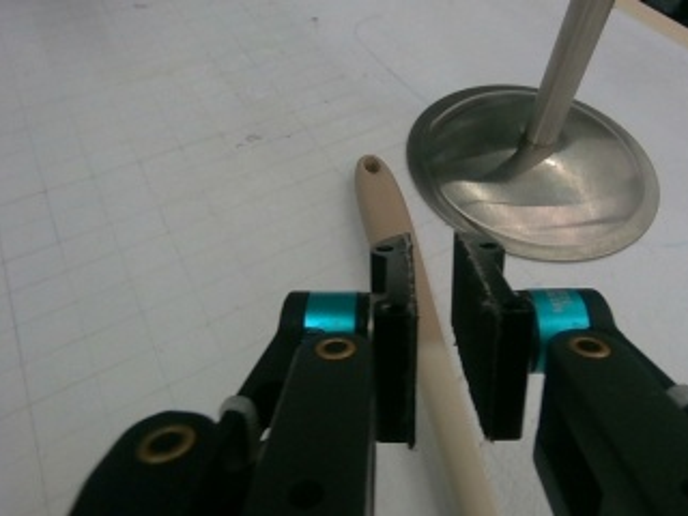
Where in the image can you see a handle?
(388, 209)
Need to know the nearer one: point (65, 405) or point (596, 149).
point (65, 405)
